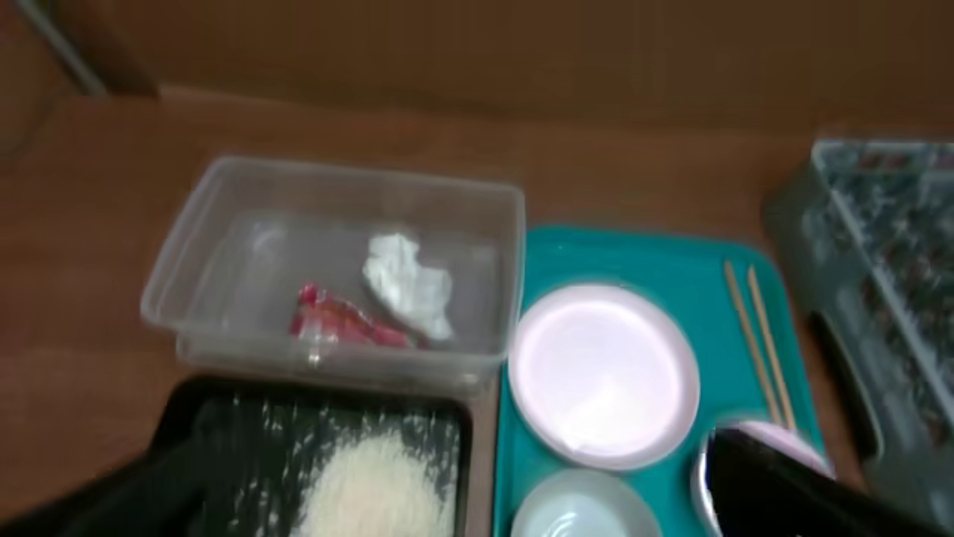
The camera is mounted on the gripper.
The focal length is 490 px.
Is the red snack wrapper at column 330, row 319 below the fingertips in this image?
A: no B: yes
A

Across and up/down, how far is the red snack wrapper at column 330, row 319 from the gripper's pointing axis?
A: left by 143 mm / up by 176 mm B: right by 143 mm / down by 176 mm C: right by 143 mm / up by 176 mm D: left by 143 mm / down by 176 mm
D

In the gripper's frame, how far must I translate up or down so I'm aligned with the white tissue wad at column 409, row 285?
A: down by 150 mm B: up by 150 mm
A

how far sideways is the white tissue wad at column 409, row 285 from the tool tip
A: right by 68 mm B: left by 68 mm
B

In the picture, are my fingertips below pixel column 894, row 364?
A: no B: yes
B

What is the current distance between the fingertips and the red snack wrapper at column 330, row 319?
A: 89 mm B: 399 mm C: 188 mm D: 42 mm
B

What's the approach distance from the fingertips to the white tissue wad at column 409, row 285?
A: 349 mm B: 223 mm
A

